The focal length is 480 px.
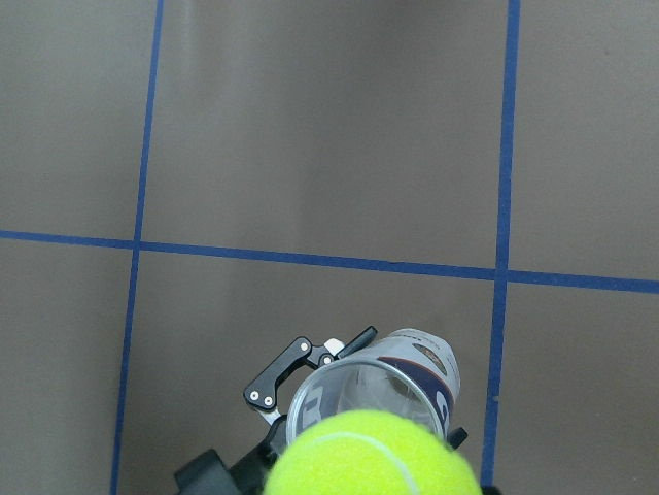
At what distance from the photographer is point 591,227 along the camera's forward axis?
0.38 meters

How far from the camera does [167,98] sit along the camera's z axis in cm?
54.0

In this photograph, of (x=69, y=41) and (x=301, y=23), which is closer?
(x=301, y=23)

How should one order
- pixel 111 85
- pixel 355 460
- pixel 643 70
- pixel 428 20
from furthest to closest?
pixel 111 85 → pixel 428 20 → pixel 643 70 → pixel 355 460

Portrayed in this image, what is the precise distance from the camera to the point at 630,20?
38.0cm

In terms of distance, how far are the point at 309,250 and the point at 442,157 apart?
0.499 feet

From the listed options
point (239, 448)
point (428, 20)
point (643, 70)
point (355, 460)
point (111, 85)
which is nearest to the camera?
point (355, 460)

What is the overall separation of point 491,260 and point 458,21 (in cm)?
21.8

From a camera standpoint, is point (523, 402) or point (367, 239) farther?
point (367, 239)

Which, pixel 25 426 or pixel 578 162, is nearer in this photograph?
pixel 578 162

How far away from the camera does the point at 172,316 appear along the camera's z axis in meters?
0.52

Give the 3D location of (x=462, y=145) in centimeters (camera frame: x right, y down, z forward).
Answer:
(11.8, -8.8, 42.0)

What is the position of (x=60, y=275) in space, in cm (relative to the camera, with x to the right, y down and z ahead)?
(-33.0, 3.7, 58.0)

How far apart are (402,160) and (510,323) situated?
0.562 feet

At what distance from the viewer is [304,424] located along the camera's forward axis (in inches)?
10.41

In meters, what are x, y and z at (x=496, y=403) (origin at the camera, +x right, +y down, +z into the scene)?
(0.139, 0.131, 0.395)

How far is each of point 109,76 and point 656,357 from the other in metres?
0.63

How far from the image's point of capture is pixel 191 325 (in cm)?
50.8

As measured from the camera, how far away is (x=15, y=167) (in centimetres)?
62.2

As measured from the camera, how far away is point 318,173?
467mm

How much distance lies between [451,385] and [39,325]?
525 millimetres

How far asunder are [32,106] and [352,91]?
44.1cm

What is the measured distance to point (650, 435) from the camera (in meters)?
0.36
